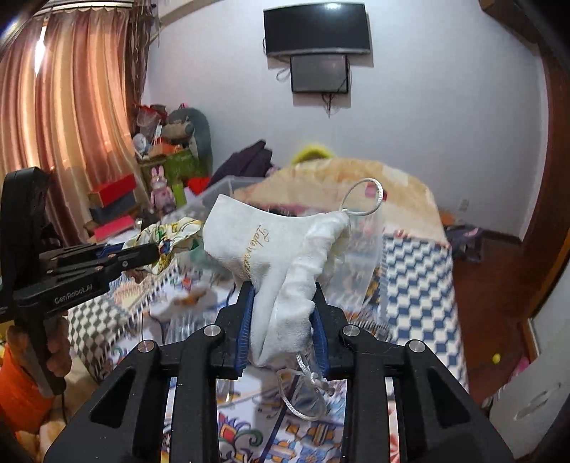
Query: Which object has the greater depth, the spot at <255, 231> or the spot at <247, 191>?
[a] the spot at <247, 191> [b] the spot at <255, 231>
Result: [a] the spot at <247, 191>
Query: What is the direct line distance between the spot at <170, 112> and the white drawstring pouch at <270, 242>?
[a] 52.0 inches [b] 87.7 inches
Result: [b] 87.7 inches
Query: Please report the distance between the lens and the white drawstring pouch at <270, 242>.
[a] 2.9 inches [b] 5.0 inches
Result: [b] 5.0 inches
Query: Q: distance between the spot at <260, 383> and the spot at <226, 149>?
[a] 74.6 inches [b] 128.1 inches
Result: [a] 74.6 inches
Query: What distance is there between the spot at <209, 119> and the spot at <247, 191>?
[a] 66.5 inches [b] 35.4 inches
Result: [a] 66.5 inches
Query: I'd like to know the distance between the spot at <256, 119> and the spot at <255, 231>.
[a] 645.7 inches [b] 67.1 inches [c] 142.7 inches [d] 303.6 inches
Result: [b] 67.1 inches
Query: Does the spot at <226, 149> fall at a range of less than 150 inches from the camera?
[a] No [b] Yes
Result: [b] Yes
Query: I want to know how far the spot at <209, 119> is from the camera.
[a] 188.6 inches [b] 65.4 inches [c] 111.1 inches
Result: [b] 65.4 inches
